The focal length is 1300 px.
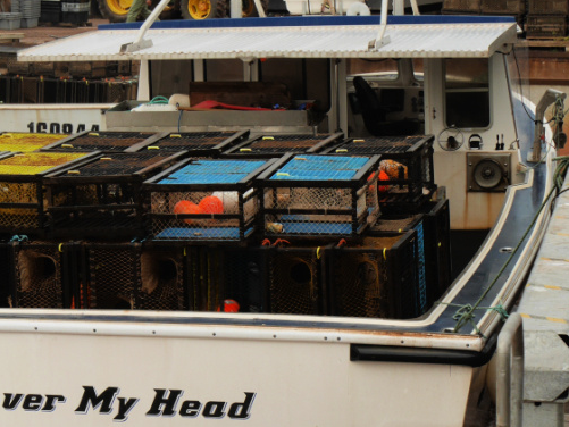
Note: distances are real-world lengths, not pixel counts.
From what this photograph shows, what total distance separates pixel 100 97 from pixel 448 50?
1459 centimetres

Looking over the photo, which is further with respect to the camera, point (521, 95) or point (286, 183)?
point (521, 95)

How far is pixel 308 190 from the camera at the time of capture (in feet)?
22.0

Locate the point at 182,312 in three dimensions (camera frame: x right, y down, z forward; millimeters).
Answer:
(-515, 500, 6500)

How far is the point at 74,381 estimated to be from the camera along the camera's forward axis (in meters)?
6.42

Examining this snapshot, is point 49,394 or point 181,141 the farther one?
point 181,141

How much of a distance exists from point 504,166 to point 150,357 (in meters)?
3.99

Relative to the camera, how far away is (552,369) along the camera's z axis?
18.3 feet

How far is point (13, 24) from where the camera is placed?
40.0 metres

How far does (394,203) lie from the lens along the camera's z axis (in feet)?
24.8

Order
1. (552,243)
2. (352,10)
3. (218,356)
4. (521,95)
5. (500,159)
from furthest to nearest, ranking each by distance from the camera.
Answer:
(352,10)
(521,95)
(500,159)
(552,243)
(218,356)

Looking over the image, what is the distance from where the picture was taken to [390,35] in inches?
368

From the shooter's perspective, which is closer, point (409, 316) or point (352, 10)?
point (409, 316)

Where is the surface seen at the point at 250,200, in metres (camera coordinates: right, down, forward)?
(-0.18, -0.07, 6.82)

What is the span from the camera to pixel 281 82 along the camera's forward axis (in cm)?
1005

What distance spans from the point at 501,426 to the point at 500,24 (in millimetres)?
5730

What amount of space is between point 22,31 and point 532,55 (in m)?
17.3

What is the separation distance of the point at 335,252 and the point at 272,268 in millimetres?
339

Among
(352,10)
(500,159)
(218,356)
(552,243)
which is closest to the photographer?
(218,356)

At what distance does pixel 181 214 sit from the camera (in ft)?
22.1

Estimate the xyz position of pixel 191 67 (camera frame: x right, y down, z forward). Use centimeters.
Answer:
(-73, -114, 1026)

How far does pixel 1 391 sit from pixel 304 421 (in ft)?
5.12

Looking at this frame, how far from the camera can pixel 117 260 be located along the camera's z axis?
6.70 m
